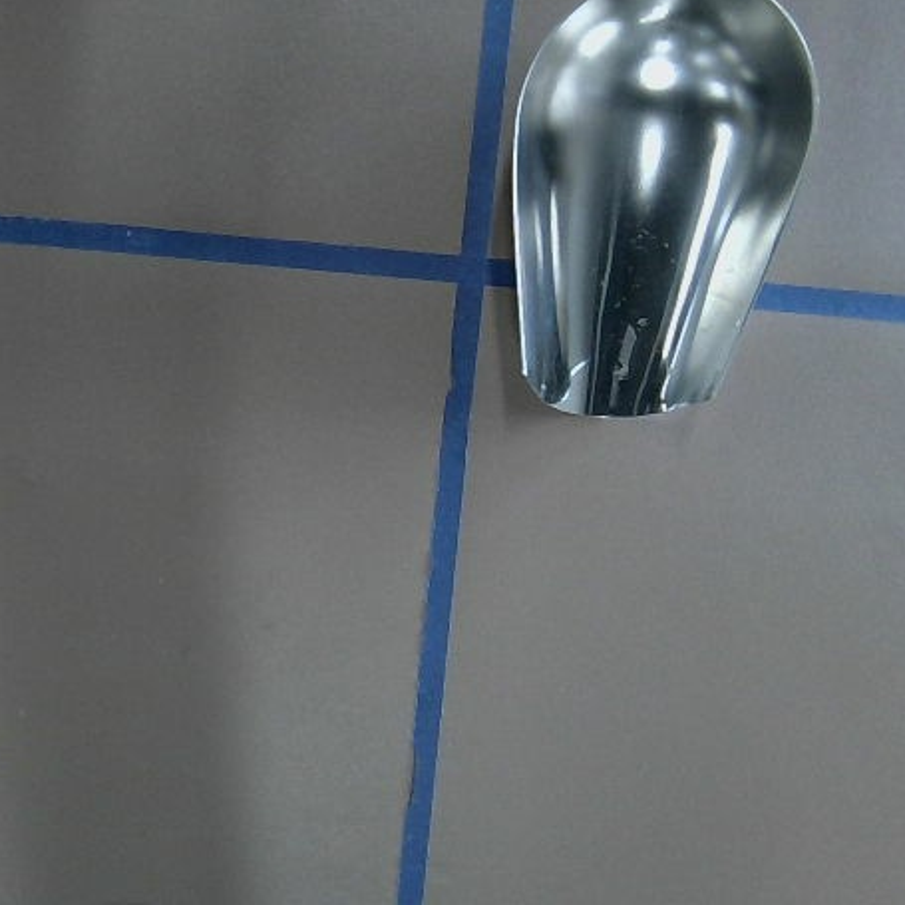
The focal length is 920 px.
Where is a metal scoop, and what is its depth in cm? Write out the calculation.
Location: (665, 108)
Endpoints: (515, 145), (782, 224)
Apparent size = √((782 - 515)² + (224 - 145)²) = 278 px
Real size ≈ 9.4 cm
Depth = focal length · real size / apparent size = 920 · 9.4 / 278 = 31.1 cm
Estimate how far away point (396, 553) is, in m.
0.344
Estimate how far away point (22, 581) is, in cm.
34.2
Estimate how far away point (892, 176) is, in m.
0.338
